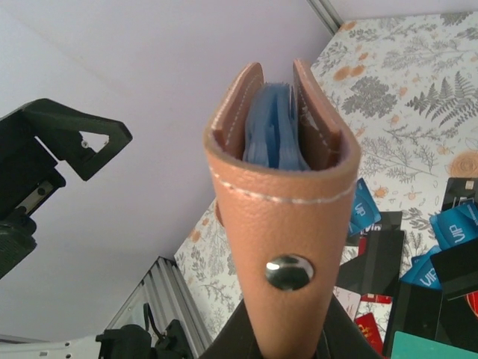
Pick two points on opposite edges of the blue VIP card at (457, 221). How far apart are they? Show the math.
Actual size: about 4.2 cm
Opposite edges: (452, 208), (465, 241)
Size in the image = sqrt((465 - 452)^2 + (241 - 208)^2) = 35 px
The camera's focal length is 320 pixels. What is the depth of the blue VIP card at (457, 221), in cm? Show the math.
Depth = focal length * actual size / size in the image = 320 * 4.2 / 35 = 38.4 cm
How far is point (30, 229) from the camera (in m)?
0.222
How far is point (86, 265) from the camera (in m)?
0.710
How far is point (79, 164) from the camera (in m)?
0.251
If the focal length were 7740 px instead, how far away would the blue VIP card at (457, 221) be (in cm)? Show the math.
Depth = focal length * actual size / size in the image = 7740 * 4.2 / 35 = 928.8 cm
